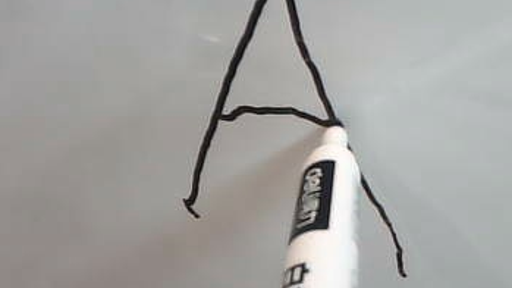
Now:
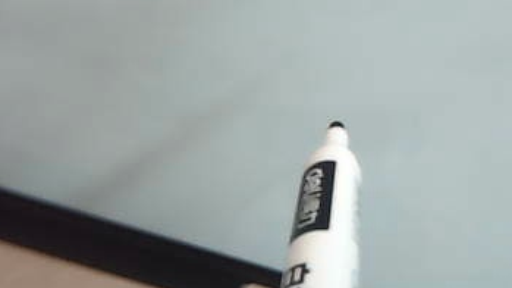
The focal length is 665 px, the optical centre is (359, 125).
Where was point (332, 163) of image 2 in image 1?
moved
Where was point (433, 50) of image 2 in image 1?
out of view
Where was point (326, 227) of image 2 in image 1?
moved
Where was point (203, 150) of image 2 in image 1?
out of view
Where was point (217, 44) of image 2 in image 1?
out of view
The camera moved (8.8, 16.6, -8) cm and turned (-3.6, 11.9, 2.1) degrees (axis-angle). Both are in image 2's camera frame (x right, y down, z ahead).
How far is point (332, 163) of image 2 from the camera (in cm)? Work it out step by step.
In image 1: it moved, so can't triangulate
Depth by eye ≈ 15.2 cm
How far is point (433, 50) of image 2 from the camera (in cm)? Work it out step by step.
In image 1: out of view, so can't triangulate
Depth by eye ≈ 30.7 cm
